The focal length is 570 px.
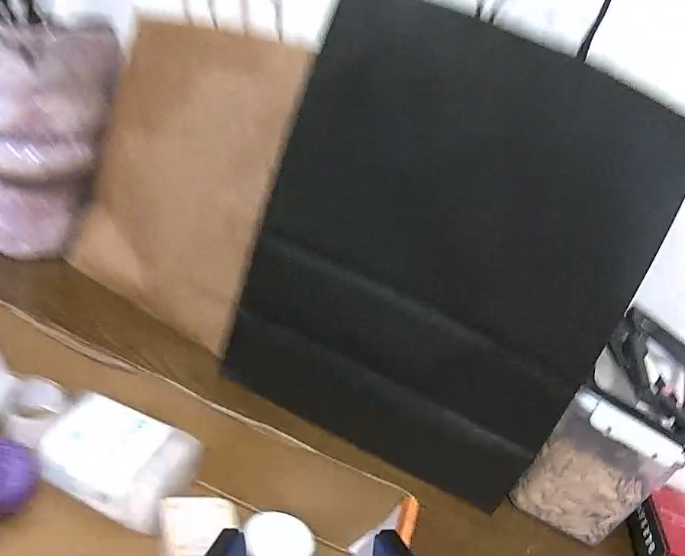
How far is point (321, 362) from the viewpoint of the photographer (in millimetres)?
423

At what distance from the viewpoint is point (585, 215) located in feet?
1.071

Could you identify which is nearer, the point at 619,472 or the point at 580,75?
the point at 580,75

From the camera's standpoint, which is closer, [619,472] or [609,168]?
[609,168]

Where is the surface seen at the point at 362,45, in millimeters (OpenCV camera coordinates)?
(14, -155, 352)

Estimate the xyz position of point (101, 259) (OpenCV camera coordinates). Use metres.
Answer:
(-0.232, -0.026, 0.519)

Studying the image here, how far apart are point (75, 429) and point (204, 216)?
0.218 metres

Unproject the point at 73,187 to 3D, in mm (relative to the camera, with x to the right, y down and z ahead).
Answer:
(-265, -102, 525)

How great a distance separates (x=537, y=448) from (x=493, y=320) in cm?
10.2

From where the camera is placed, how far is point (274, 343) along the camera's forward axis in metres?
0.435

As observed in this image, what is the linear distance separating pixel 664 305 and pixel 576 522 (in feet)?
0.642

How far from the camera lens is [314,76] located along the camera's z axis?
1.210 feet

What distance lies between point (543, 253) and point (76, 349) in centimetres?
30.1

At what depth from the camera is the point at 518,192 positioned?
340 millimetres

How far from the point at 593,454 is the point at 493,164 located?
22.1 cm

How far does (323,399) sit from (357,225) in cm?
14.0

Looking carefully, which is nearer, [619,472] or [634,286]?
[634,286]

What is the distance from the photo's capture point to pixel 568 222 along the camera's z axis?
1.089 ft

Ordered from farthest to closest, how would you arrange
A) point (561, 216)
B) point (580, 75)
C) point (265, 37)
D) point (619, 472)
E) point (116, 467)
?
point (265, 37), point (619, 472), point (561, 216), point (580, 75), point (116, 467)

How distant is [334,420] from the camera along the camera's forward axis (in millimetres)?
432

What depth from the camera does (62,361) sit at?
1.122 ft

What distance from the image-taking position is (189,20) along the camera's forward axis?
451mm

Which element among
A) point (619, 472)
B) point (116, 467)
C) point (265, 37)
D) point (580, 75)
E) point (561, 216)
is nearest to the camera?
point (116, 467)
